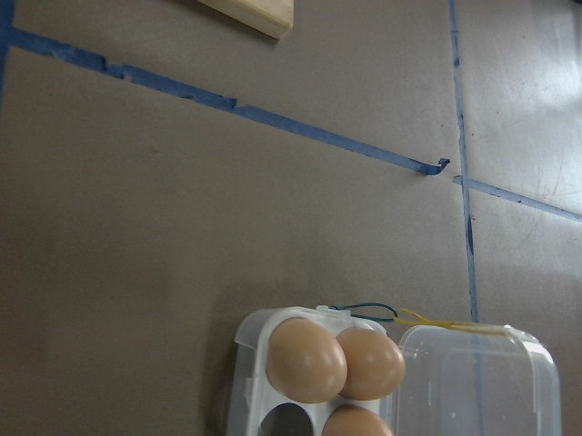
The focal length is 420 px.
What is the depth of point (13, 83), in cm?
20.7
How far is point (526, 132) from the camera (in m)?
0.55
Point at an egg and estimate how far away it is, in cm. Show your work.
Location: (306, 359)
Edge pixels: (306, 319), (306, 402)
Apparent size = 402 - 319 = 83 px
Physical size ≈ 4.5 cm
Depth = focal length · physical size / apparent size = 420 · 4.5 / 83 = 22.8 cm
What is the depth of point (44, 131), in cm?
21.3
